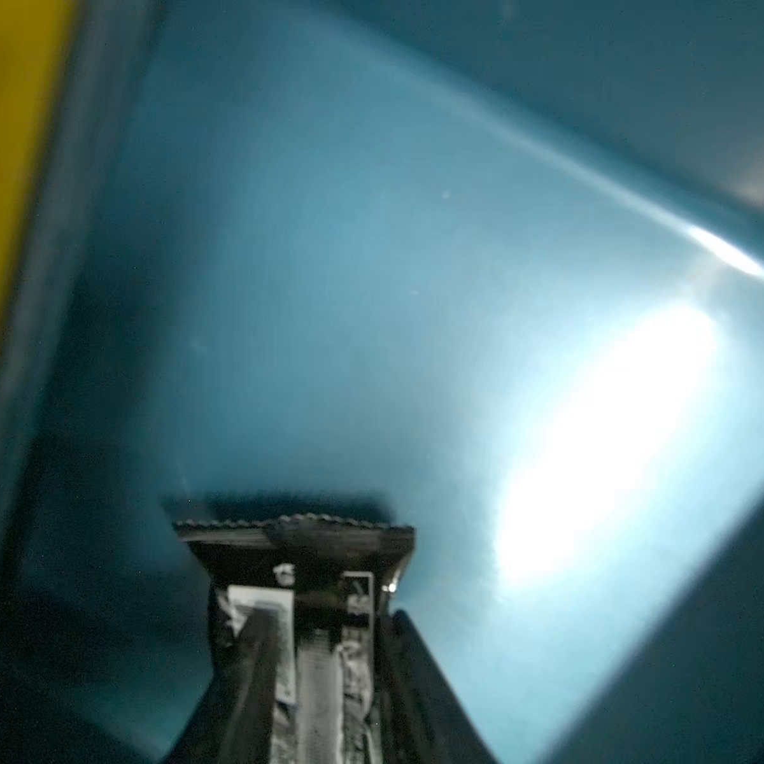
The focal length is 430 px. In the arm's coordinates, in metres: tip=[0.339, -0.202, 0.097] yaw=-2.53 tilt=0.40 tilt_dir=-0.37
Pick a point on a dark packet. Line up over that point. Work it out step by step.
Dark packet: pixel (314, 568)
Spot straight below the gripper: (325, 628)
Offset right in the picture ≈ -0.003 m
Offset up in the picture ≈ 0.013 m
Picture right, in the arm's axes = (cos(yaw), sin(yaw)) = (cos(-2.53), sin(-2.53)) = (-0.819, -0.574)
Picture up, in the arm's axes = (-sin(yaw), cos(yaw)) = (0.574, -0.819)
Move = offset right × picture right + offset up × picture up = -0.003 × (-0.819, -0.574) + 0.013 × (0.574, -0.819) = (0.010, -0.009) m
Goal = tip + move = (0.339, -0.202) + (0.010, -0.009) = (0.349, -0.211) m
Length of the move = √(0.010² + (-0.009)²) = 0.013 m
Lined up already (within 0.02 m)? 0.013 < 0.02, so yes
